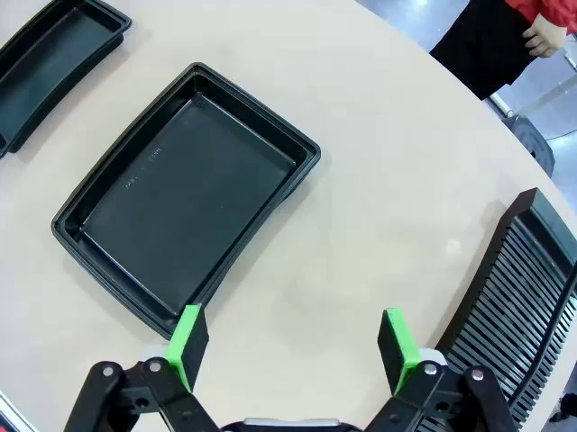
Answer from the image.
Give the depth of pixel x=218, y=213 relative to the camera. A rough figure will do. Answer: 26 cm.
If I'm looking through this camera, how far away is pixel x=210, y=178? A rough figure will do. Answer: 27 cm.
In this picture, how far from the camera is pixel x=499, y=298? A rough figure will do. Answer: 27 cm.
What's the range from the camera to pixel x=59, y=56? A rough figure will do. Answer: 26 cm.
Find the distance between pixel x=23, y=87 and the camera. A rough figure will do. Answer: 25 cm.
What's the range from the camera to pixel x=551, y=254? A rough figure will do. Answer: 28 cm.
What depth would a depth sensor at the camera report for pixel x=297, y=256? A rough figure will do. Answer: 27 cm.
